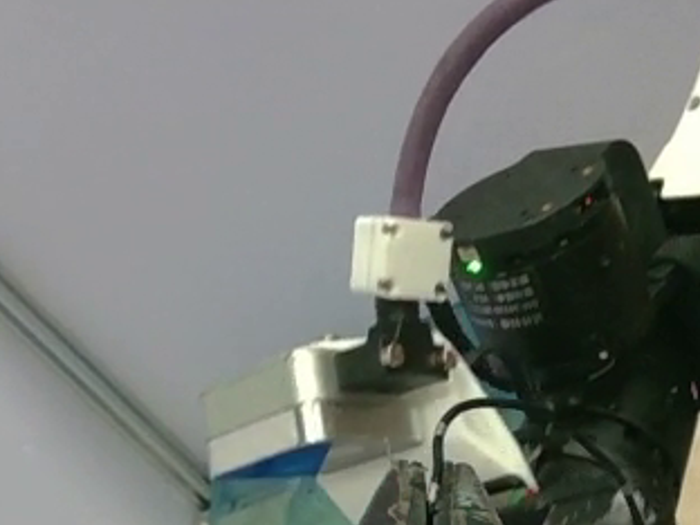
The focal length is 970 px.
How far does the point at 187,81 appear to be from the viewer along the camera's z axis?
875 mm

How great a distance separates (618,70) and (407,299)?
0.652 m

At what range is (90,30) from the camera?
0.858 meters

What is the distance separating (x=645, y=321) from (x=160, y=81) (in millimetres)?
654

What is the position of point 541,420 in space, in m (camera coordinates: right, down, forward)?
(0.061, 0.050, 0.299)

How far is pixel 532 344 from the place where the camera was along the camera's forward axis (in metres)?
0.291

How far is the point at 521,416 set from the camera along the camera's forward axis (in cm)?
30.3

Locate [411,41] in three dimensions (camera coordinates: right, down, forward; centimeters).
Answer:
(5.4, -18.2, 82.8)

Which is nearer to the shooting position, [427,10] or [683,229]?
[683,229]

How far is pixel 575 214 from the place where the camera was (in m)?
0.276

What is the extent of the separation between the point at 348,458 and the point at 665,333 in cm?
14.9

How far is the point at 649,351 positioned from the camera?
0.315m

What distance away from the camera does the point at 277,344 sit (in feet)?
3.368

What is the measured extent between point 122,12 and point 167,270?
257 millimetres

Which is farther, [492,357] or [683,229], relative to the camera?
[683,229]

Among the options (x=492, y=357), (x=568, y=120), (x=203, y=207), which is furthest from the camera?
(x=203, y=207)

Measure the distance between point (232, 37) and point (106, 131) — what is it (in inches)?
6.04

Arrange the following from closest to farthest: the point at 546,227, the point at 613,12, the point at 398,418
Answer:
1. the point at 398,418
2. the point at 546,227
3. the point at 613,12

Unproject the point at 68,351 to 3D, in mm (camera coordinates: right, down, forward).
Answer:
(-292, 95, 1038)

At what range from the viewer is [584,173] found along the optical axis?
287 mm

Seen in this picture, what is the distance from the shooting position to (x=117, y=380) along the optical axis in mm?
1073

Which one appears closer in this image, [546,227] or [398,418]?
[398,418]

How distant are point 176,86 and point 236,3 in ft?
0.314
